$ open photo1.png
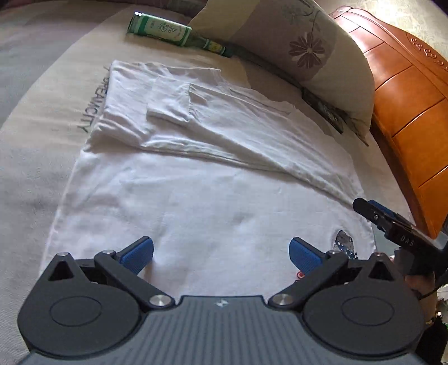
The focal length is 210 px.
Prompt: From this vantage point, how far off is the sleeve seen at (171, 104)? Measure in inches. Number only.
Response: 9.4

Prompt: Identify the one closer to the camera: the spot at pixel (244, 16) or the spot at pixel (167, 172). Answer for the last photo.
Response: spot at pixel (167, 172)

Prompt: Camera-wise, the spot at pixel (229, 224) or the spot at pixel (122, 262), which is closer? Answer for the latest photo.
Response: spot at pixel (122, 262)

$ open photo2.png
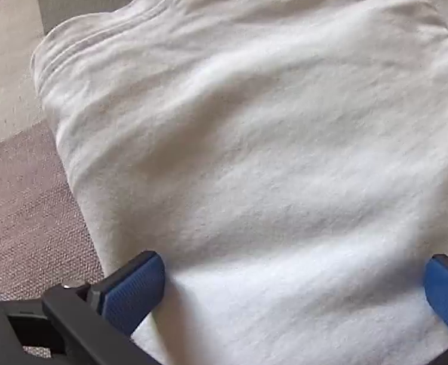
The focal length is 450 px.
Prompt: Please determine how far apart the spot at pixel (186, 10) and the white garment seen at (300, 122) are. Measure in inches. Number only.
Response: 3.5

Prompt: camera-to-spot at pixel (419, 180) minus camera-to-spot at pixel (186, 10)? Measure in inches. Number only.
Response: -2.1

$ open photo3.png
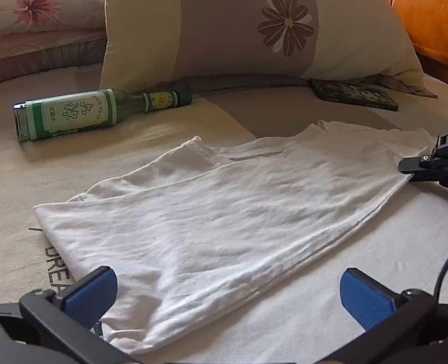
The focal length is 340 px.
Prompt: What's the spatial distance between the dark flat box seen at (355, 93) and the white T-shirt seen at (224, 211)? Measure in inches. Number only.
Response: 15.9

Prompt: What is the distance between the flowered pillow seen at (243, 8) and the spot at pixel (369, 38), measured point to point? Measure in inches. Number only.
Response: 10.6

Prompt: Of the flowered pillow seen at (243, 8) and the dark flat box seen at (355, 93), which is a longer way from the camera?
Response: dark flat box

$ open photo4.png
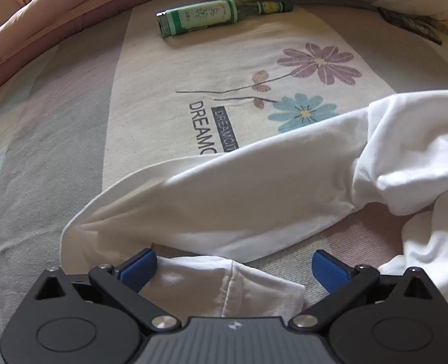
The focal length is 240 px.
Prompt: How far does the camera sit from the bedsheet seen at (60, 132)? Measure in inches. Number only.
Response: 10.7

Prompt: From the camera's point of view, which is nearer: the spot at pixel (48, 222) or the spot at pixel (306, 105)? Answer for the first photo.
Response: spot at pixel (48, 222)

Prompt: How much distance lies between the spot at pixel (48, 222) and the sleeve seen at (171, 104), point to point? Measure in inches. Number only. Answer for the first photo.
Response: 7.5

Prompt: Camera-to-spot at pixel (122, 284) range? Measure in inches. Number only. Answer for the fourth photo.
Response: 3.1

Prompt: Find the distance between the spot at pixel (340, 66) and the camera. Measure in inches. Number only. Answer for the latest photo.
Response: 10.4

